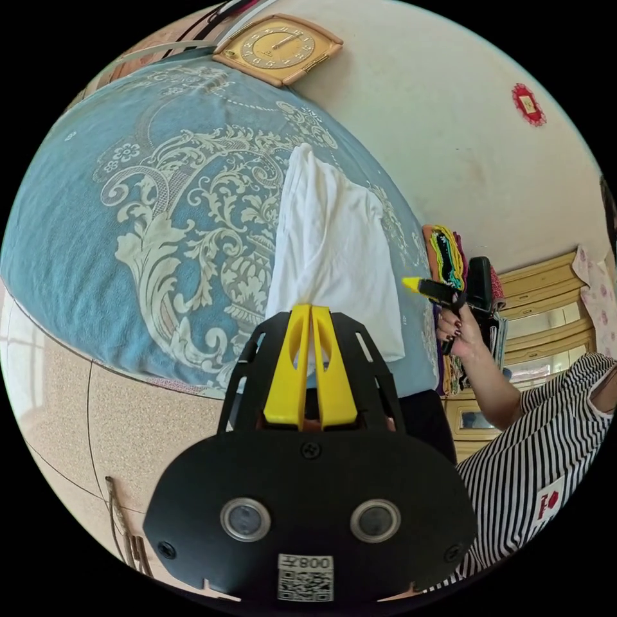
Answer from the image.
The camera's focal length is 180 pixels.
the spot at (348, 173) camera distance:
19.7 inches
the spot at (199, 393) camera distance:
25.9 inches
the spot at (373, 285) camera distance:
15.2 inches
